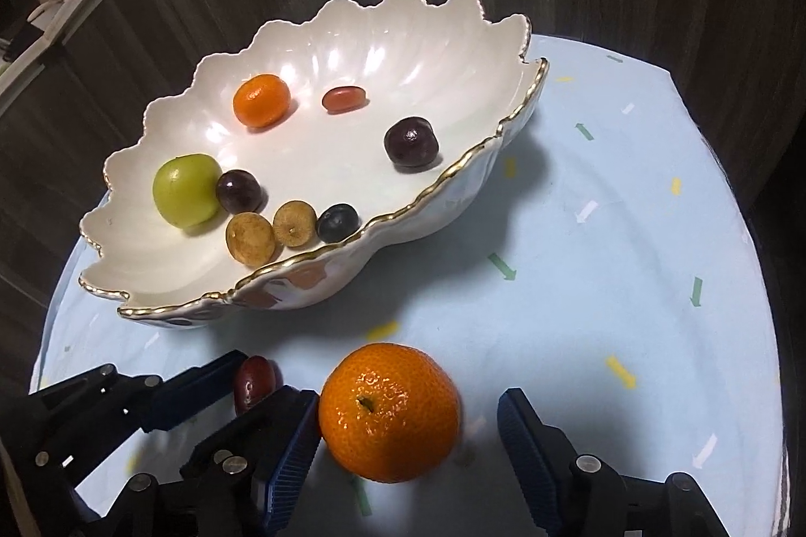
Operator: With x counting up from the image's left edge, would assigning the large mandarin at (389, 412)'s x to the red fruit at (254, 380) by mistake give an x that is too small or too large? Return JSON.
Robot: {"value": "too large"}
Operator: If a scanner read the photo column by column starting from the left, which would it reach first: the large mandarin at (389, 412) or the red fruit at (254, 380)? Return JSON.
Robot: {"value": "the red fruit"}
